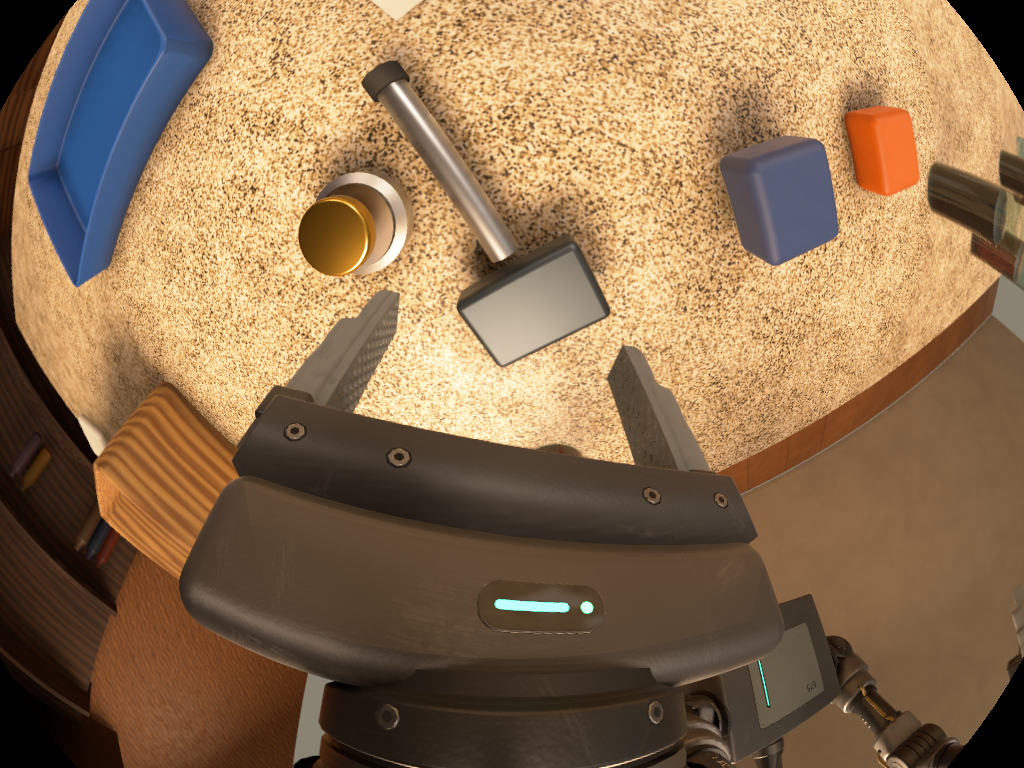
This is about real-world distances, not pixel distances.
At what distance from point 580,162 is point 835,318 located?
42.4cm

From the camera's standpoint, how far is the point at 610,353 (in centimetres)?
39.0

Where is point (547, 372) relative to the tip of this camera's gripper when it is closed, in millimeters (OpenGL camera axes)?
(42, -7, -255)

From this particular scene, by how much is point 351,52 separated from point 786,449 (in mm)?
2868

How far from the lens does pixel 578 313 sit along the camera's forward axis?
0.295 meters

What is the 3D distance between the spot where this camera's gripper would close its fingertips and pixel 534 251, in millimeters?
167

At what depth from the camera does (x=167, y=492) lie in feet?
1.128

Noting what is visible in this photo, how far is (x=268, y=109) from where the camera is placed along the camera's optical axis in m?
0.211

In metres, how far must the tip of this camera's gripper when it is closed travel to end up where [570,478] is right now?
0.095

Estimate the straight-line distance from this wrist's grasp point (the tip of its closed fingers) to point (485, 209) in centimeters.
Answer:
16.3

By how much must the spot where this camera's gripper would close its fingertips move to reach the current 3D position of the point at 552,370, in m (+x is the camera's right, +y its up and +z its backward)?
(0.048, -0.005, -0.253)

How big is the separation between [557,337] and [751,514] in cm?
272.3

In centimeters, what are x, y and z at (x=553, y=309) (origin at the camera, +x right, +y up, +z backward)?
(3.6, 6.4, -29.4)

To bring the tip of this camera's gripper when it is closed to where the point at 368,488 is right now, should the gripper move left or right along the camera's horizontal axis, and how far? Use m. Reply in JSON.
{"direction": "left", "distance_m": 0.023}

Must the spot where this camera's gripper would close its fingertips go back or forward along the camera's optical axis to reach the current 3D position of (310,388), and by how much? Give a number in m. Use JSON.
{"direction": "back", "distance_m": 0.070}

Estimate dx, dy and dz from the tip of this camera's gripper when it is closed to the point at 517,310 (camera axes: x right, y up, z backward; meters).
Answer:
(0.005, 0.042, -0.143)

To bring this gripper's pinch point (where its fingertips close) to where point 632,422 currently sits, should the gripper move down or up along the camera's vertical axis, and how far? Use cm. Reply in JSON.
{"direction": "down", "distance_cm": 3.6}

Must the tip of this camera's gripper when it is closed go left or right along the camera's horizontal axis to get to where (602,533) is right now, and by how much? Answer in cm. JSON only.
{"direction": "right", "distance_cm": 1.7}

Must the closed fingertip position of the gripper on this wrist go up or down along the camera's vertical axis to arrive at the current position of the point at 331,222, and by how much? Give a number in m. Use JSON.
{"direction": "up", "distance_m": 0.105}

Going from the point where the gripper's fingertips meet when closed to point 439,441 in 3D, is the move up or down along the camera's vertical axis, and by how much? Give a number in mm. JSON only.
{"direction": "down", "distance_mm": 32}
